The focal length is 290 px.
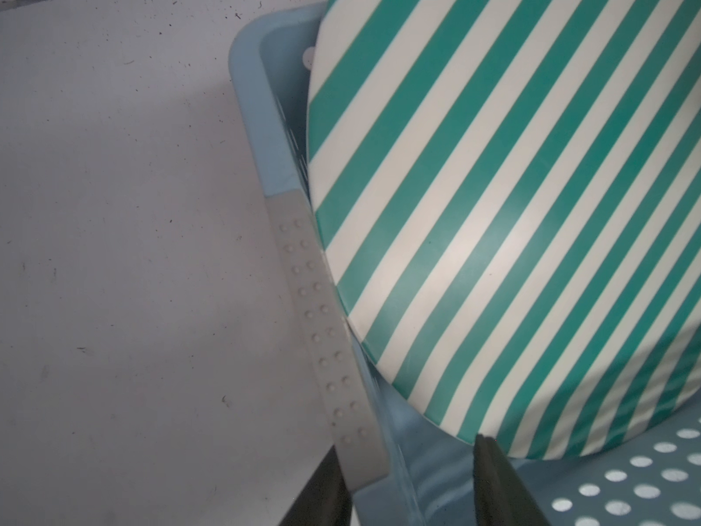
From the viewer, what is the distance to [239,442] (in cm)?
15.4

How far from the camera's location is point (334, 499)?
0.067m

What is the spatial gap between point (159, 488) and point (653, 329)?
25.7 centimetres

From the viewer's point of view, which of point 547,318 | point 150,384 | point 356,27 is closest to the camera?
point 356,27

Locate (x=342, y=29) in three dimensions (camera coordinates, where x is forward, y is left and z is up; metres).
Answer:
(0.105, 0.002, 0.075)

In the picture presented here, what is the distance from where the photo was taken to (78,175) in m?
0.202

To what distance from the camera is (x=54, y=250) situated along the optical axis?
0.188m

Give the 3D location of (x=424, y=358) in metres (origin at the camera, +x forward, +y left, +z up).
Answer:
(0.120, -0.032, -0.038)

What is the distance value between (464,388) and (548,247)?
0.228ft

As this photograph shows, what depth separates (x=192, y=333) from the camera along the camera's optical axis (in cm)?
17.0

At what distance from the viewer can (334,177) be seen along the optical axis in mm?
110

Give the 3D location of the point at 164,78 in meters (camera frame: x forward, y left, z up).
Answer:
(0.223, 0.124, 0.116)

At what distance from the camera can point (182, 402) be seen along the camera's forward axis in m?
0.161

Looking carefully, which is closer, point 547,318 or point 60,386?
point 547,318

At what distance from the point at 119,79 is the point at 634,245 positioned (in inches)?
12.64

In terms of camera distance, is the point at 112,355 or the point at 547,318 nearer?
the point at 547,318

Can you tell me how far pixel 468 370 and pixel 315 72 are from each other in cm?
12.5

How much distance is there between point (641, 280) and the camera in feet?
0.418

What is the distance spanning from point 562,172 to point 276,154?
0.116 metres

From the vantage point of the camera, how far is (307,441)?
15.1cm

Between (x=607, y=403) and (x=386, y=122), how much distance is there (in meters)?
0.164

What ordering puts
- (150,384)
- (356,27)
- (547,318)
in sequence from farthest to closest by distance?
(150,384) → (547,318) → (356,27)

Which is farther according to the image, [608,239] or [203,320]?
[203,320]
